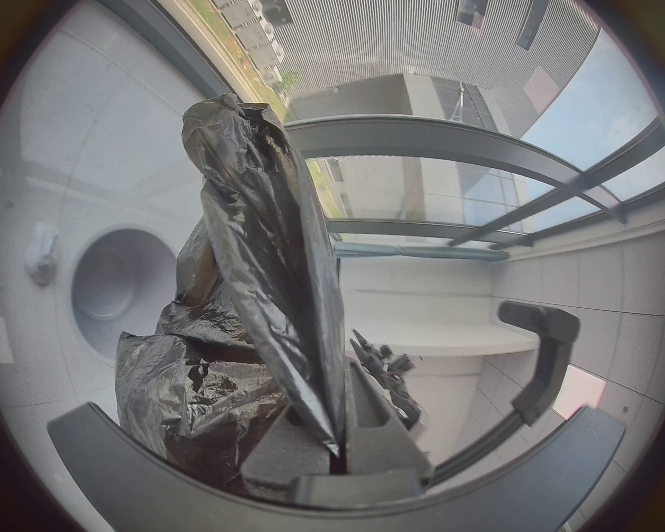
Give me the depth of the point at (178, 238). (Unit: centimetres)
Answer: About 46.1 cm
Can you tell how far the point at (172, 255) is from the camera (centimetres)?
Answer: About 43.7 cm
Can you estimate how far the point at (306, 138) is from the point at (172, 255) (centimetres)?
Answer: About 69.7 cm
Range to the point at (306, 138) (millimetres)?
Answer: About 691 mm
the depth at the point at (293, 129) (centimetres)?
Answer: About 67.7 cm
